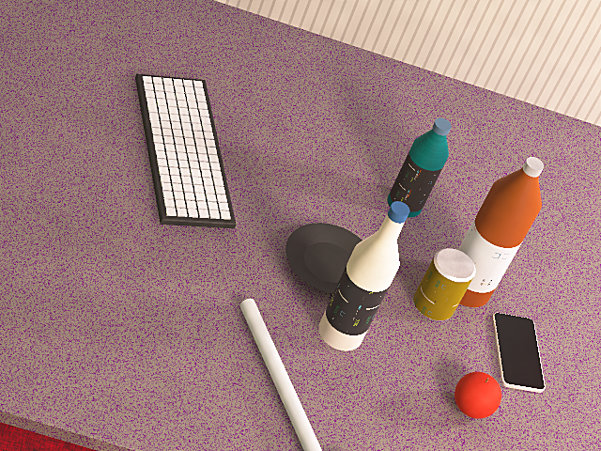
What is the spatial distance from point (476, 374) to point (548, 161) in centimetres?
66.9

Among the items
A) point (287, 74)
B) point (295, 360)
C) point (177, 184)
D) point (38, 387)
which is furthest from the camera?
point (287, 74)

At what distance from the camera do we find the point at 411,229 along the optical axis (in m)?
2.87

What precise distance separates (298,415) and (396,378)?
0.22m

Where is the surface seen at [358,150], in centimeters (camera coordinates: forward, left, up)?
(296.8, -10.6, 13.7)

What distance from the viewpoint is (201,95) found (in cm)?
292.1

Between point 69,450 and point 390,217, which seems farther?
point 69,450

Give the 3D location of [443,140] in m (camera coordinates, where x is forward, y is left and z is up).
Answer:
(2.778, -0.247, 0.146)

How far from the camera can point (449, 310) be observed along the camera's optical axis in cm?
271.0

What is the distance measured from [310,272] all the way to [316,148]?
31.7 cm

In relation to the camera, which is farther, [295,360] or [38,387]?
[295,360]

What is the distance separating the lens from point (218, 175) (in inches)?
109.93

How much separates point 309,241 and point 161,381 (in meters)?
0.42

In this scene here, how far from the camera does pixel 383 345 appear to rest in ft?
8.71

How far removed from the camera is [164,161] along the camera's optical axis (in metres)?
2.78

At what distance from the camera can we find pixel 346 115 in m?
3.03

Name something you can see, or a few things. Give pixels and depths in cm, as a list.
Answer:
- keyboard [184,152]: 280.9 cm
- phone [517,352]: 272.2 cm

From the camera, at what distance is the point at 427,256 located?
2831 mm
